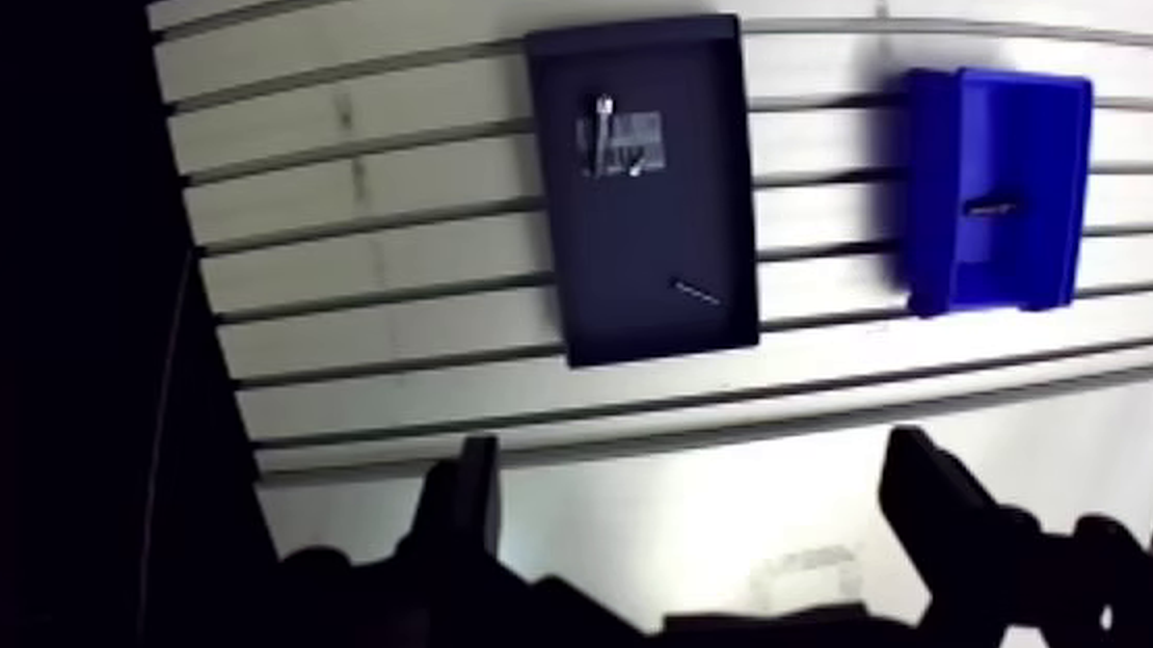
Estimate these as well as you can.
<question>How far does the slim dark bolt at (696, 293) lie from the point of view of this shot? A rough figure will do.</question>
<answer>51 cm</answer>
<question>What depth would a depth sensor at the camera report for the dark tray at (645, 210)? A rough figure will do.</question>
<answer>49 cm</answer>
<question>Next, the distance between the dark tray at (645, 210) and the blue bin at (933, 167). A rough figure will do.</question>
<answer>19 cm</answer>
